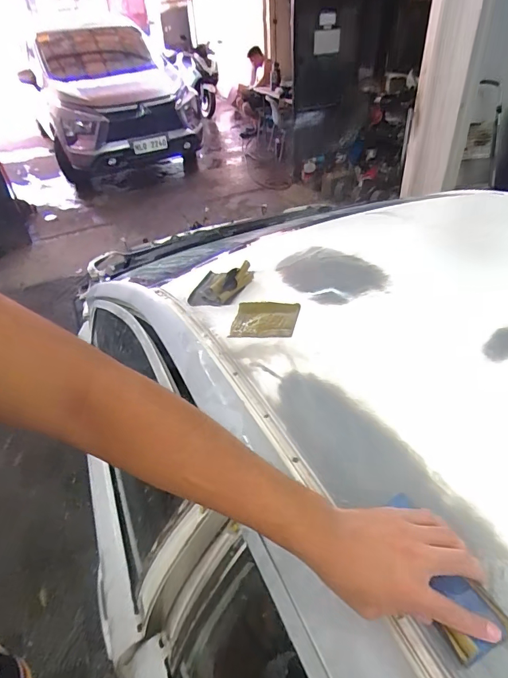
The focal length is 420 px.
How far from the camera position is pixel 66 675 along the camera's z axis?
155.2 centimetres

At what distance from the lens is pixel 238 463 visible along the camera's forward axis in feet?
1.223

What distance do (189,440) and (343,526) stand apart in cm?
16.4

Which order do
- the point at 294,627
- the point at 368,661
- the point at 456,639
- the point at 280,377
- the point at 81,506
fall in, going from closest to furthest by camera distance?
the point at 456,639 → the point at 368,661 → the point at 294,627 → the point at 280,377 → the point at 81,506

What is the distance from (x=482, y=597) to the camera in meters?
0.382

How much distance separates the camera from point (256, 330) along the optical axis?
2.450ft

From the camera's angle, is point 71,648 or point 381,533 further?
point 71,648

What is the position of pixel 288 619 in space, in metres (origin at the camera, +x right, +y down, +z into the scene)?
(0.038, 0.299, 0.465)

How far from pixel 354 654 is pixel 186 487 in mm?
235

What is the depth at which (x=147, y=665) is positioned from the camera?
29.88 inches

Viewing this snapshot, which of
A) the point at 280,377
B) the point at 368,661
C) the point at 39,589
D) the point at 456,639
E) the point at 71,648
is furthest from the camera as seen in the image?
the point at 39,589

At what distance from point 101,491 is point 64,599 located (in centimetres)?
109.0

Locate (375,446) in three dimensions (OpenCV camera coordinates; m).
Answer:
(0.155, 0.136, 0.542)

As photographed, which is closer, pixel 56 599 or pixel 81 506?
pixel 56 599

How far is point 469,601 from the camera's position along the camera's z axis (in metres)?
0.386

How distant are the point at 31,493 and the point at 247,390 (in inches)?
72.75

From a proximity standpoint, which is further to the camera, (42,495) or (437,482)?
(42,495)

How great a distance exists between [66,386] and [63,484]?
200.6cm

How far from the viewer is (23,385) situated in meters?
0.296

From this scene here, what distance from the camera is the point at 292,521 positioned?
0.377 meters

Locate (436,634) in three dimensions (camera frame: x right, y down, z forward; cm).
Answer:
(17.2, 27.7, 40.6)

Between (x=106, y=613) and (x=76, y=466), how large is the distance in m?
1.270

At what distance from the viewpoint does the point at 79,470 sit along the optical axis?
2087mm
